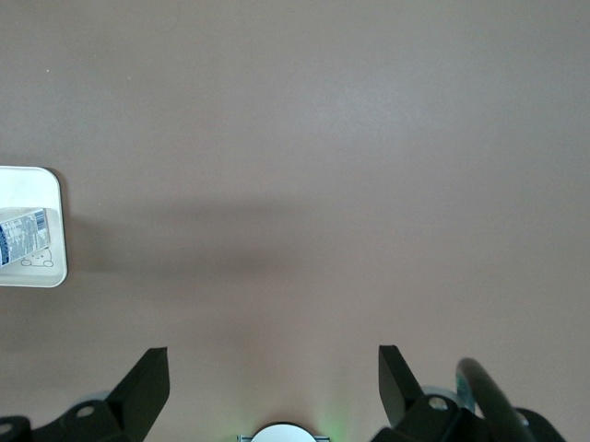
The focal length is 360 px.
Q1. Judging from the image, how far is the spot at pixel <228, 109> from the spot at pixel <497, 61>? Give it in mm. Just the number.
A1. 444

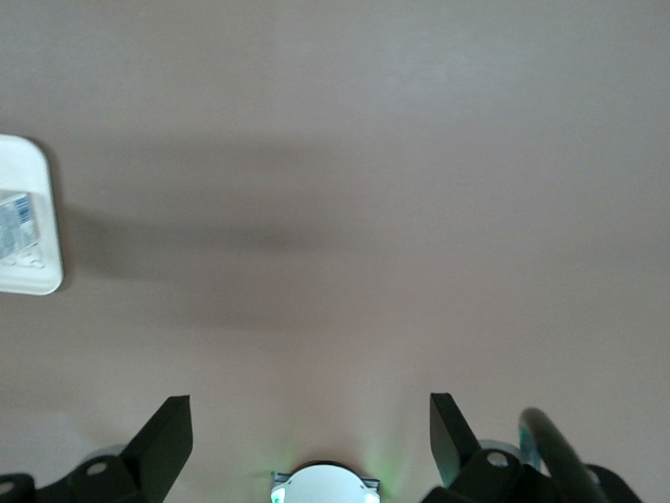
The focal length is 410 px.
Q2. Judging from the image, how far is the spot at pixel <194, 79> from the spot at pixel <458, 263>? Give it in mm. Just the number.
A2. 409

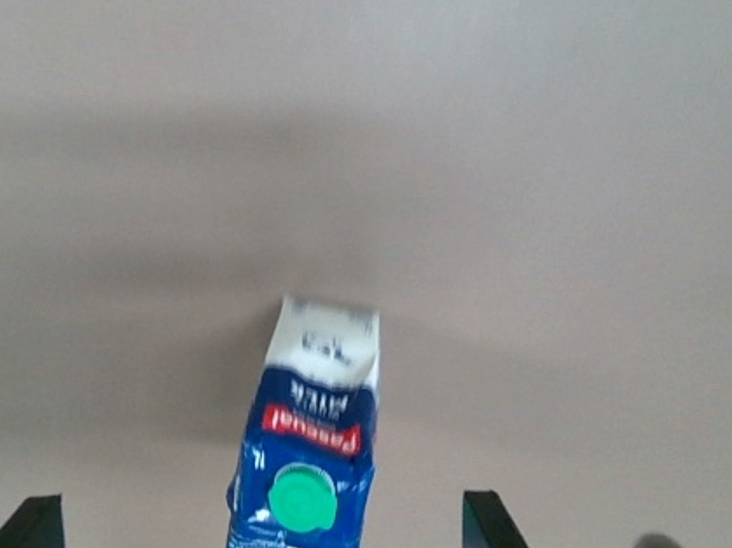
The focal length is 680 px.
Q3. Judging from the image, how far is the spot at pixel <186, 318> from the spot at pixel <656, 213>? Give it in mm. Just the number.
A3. 363

